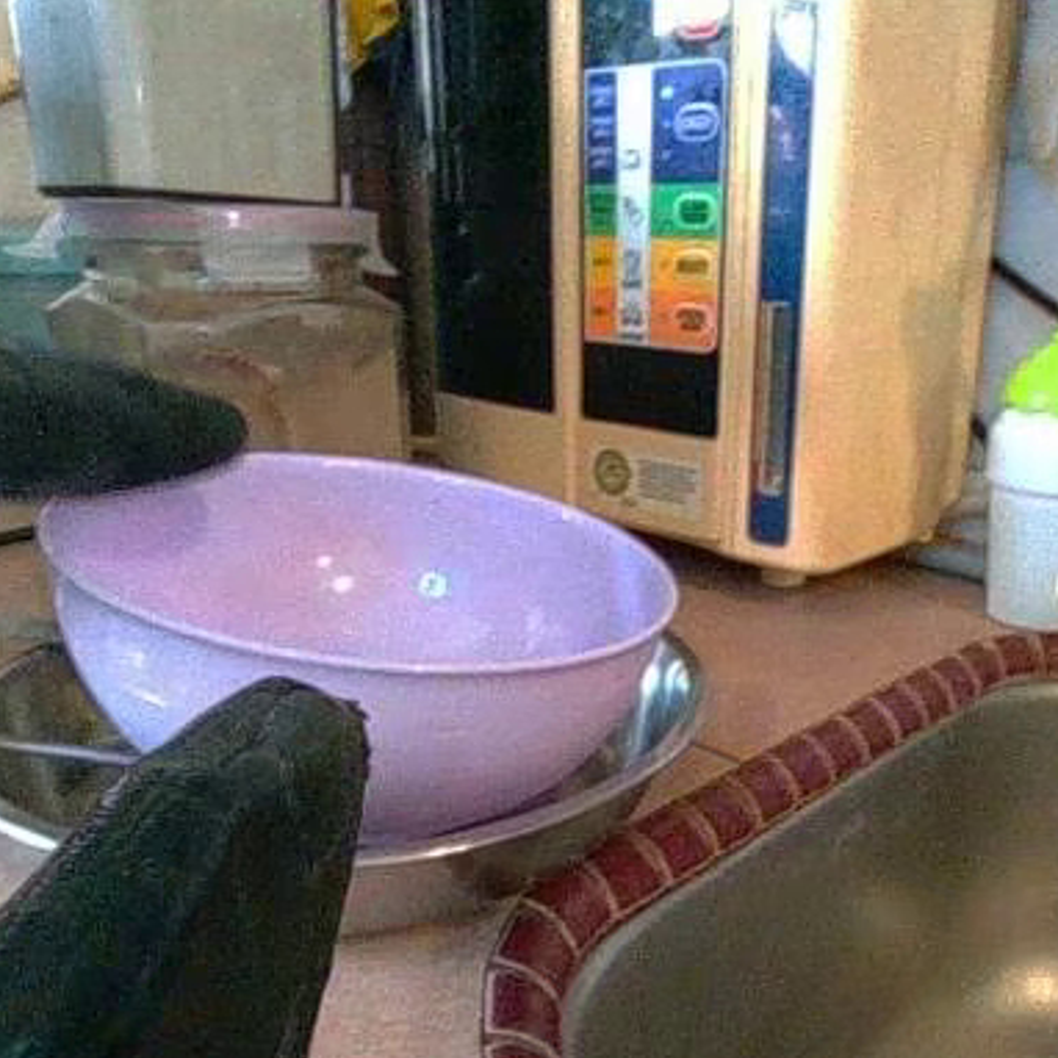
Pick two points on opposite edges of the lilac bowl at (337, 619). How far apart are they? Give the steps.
Real span: about 13.4 cm
Opposite edges: (55, 501), (606, 733)
Span in pixels = sqrt((606 - 55)^2 + (733 - 501)^2) = 598 px
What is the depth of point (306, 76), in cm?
42.2
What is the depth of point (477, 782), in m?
0.225
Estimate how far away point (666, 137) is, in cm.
40.3
